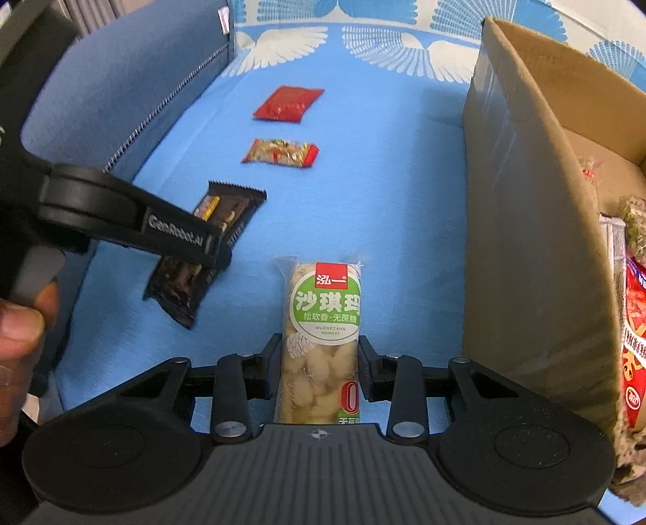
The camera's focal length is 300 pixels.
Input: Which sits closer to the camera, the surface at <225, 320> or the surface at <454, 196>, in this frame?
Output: surface at <225, 320>
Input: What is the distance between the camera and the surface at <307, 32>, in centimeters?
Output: 40.8
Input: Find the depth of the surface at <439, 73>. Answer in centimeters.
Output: 34.1
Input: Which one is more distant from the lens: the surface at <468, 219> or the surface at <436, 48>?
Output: surface at <436, 48>
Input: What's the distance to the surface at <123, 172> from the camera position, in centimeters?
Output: 27.3
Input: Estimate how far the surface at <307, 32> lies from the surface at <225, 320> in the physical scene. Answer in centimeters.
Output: 50.1
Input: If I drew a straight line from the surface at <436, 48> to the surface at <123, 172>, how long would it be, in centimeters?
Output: 49.5
